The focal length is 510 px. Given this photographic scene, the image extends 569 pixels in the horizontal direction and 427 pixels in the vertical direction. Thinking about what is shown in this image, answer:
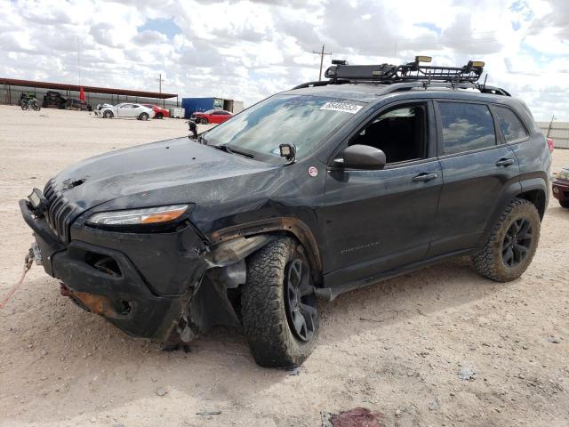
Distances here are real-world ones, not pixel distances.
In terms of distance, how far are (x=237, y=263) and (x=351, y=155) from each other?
1046 mm

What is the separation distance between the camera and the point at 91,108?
52125 mm

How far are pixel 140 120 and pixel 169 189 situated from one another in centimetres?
3970

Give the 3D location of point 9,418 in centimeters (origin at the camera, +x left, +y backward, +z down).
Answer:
(145, -267, 108)

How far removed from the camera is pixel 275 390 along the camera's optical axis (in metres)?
3.08

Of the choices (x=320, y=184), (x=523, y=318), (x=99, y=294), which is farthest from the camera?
(x=523, y=318)

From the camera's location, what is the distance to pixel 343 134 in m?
3.54

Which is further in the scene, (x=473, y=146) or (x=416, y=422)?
(x=473, y=146)

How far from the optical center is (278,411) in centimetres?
288

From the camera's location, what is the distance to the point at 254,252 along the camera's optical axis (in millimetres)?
3109

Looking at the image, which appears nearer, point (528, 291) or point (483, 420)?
point (483, 420)

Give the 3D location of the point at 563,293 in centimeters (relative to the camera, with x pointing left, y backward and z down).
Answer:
(-267, -486, 76)

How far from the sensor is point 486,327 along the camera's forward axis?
4.07 metres

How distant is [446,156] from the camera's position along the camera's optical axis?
4180 mm

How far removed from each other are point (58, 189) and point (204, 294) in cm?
122

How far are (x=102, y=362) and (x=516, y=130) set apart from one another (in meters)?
4.15

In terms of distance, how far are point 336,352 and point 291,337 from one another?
1.64ft

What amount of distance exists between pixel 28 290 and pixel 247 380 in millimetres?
2167

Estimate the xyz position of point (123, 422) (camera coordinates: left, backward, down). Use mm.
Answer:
(859, -2697, 1110)

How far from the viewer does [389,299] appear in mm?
4516

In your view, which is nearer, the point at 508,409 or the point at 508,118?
the point at 508,409

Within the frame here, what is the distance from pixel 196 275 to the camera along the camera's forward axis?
282 centimetres

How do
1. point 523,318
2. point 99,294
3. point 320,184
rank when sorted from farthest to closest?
point 523,318
point 320,184
point 99,294
